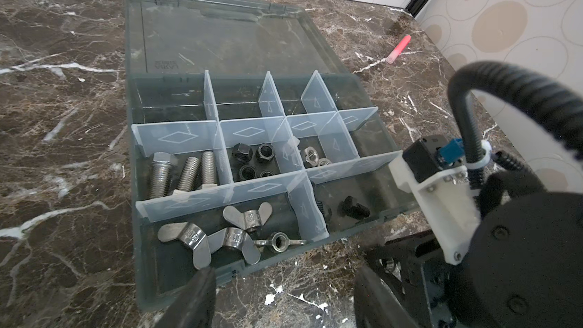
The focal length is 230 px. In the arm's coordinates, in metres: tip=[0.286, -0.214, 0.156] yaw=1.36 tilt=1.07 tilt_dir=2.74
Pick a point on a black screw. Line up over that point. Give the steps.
Black screw: at (517, 303)
Where the gripper would land: (228, 299)
Offset right in the image ≈ 0.088 m
Offset up in the image ≈ -0.008 m
Image right, in the arm's axes = (cos(yaw), sin(yaw)) = (cos(1.36), sin(1.36)) = (0.209, 0.978)
Image up, in the arm's axes = (-sin(yaw), cos(yaw)) = (-0.978, 0.209)
Move = offset right · image right + offset up · image up = 0.088 · (0.209, 0.978) + (-0.008) · (-0.978, 0.209) = (0.026, 0.084) m
Target = tip + move = (0.286, -0.214) + (0.026, 0.084) = (0.312, -0.130) m
Distance to move = √(0.026² + 0.084²) = 0.088 m
Lined up to begin with (within 0.02 m)? 0.088 ≥ 0.02, so no
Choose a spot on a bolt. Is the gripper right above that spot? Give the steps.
Bolt: at (165, 161)
Where the gripper would land: (228, 299)
Offset right in the image ≈ -0.076 m
Offset up in the image ≈ 0.105 m
Image right, in the arm's axes = (cos(yaw), sin(yaw)) = (cos(1.36), sin(1.36)) = (0.209, 0.978)
Image up, in the arm's axes = (-sin(yaw), cos(yaw)) = (-0.978, 0.209)
Move = offset right · image right + offset up · image up = -0.076 · (0.209, 0.978) + 0.105 · (-0.978, 0.209) = (-0.119, -0.052) m
Target = tip + move = (0.286, -0.214) + (-0.119, -0.052) = (0.167, -0.266) m
Distance to move = √((-0.119)² + (-0.052)²) = 0.130 m
Lined up (within 0.02 m)? 0.130 ≥ 0.02, so no
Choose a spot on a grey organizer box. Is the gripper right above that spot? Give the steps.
Grey organizer box: at (197, 109)
Where the gripper would land: (228, 299)
Offset right in the image ≈ -0.061 m
Offset up in the image ≈ 0.188 m
Image right, in the arm's axes = (cos(yaw), sin(yaw)) = (cos(1.36), sin(1.36)) = (0.209, 0.978)
Image up, in the arm's axes = (-sin(yaw), cos(yaw)) = (-0.978, 0.209)
Move = offset right · image right + offset up · image up = -0.061 · (0.209, 0.978) + 0.188 · (-0.978, 0.209) = (-0.197, -0.020) m
Target = tip + move = (0.286, -0.214) + (-0.197, -0.020) = (0.089, -0.234) m
Distance to move = √((-0.197)² + (-0.020)²) = 0.198 m
Lined up (within 0.02 m)? 0.198 ≥ 0.02, so no
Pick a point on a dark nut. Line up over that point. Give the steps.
Dark nut: at (241, 152)
Where the gripper would land: (228, 299)
Offset right in the image ≈ -0.004 m
Offset up in the image ≈ 0.129 m
Image right, in the arm's axes = (cos(yaw), sin(yaw)) = (cos(1.36), sin(1.36)) = (0.209, 0.978)
Image up, in the arm's axes = (-sin(yaw), cos(yaw)) = (-0.978, 0.209)
Move = offset right · image right + offset up · image up = -0.004 · (0.209, 0.978) + 0.129 · (-0.978, 0.209) = (-0.127, 0.023) m
Target = tip + move = (0.286, -0.214) + (-0.127, 0.023) = (0.159, -0.191) m
Distance to move = √((-0.127)² + 0.023²) = 0.129 m
Lined up to begin with (within 0.02 m)? 0.129 ≥ 0.02, so no
